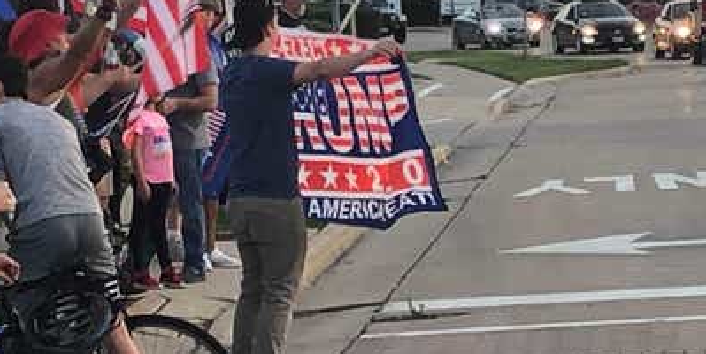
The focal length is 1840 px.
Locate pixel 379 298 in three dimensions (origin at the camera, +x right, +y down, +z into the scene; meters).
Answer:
(0.18, 0.80, 12.16)

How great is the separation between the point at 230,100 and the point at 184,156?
12.0 feet

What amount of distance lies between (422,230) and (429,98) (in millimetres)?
16798

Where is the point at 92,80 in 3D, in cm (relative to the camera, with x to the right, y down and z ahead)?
(-117, -43, 831)

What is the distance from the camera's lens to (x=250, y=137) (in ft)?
28.6

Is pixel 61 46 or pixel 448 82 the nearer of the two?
pixel 61 46

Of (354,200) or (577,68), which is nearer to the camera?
(354,200)

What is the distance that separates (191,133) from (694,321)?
3792 millimetres

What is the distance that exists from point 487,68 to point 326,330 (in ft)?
97.1

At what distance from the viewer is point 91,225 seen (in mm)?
7072

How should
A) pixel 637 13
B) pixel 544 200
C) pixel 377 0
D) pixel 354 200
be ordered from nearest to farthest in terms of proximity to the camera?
pixel 354 200 → pixel 544 200 → pixel 377 0 → pixel 637 13

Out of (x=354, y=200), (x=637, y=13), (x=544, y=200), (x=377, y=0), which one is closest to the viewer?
(x=354, y=200)

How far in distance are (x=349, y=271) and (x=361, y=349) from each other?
3187mm

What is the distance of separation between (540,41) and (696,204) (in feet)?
153

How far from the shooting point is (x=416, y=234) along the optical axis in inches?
599

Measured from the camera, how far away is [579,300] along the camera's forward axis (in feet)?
37.5

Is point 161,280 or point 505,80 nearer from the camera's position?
point 161,280

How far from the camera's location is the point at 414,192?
10605 mm

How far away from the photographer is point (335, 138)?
420 inches

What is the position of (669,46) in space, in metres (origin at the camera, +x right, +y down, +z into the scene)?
(8.43, -3.46, 48.83)

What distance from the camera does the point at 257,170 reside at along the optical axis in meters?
8.72

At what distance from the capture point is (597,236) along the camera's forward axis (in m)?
14.3

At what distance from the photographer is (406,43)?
6447 cm
